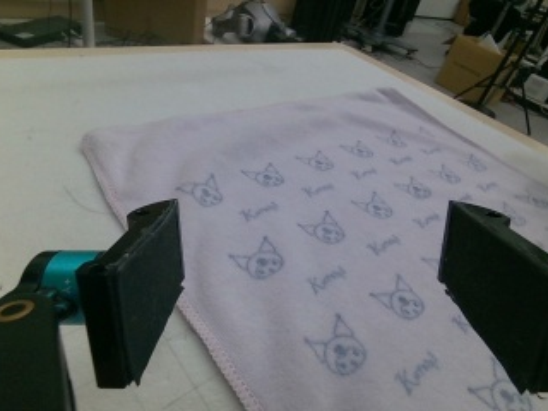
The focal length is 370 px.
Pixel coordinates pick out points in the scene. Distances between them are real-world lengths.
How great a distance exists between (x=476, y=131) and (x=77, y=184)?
43.2 cm

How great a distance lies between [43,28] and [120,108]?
211.3cm

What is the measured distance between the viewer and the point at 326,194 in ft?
0.883

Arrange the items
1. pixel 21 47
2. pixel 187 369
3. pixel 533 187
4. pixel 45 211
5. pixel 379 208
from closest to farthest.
pixel 187 369, pixel 45 211, pixel 379 208, pixel 533 187, pixel 21 47

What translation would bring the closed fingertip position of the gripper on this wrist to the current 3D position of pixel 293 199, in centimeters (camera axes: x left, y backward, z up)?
(-0.3, -14.2, 1.2)

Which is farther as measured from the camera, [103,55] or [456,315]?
[103,55]

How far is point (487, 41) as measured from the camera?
8.528 ft

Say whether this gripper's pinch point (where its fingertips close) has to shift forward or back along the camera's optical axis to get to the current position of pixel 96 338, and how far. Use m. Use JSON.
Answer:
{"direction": "back", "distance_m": 0.048}

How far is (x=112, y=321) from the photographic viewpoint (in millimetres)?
65

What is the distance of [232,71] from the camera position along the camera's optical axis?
0.417 meters

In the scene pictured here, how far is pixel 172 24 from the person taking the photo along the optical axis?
2109 mm

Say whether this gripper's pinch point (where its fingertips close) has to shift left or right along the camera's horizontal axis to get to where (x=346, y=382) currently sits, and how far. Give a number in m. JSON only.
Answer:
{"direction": "right", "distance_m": 0.022}

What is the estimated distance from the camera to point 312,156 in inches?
12.10

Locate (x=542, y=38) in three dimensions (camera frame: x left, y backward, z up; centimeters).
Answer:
(-213.8, -292.6, 133.4)

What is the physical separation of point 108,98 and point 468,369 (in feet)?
1.031

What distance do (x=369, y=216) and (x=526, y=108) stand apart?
3.003 m

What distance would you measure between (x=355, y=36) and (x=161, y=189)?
3.449 m

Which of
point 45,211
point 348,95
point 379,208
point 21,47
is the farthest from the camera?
point 21,47

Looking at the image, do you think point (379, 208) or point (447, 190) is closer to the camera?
point (379, 208)

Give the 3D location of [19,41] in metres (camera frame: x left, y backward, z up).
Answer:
(1.242, -1.807, 0.800)

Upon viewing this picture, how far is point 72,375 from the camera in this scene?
139 mm

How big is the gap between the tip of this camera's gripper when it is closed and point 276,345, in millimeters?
79

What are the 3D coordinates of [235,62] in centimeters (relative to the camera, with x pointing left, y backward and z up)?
(4.5, -43.9, 16.9)

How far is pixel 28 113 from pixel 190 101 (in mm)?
126

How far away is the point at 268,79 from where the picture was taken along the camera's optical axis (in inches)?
16.52

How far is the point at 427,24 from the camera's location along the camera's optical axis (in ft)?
14.128

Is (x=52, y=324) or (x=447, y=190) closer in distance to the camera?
(x=52, y=324)
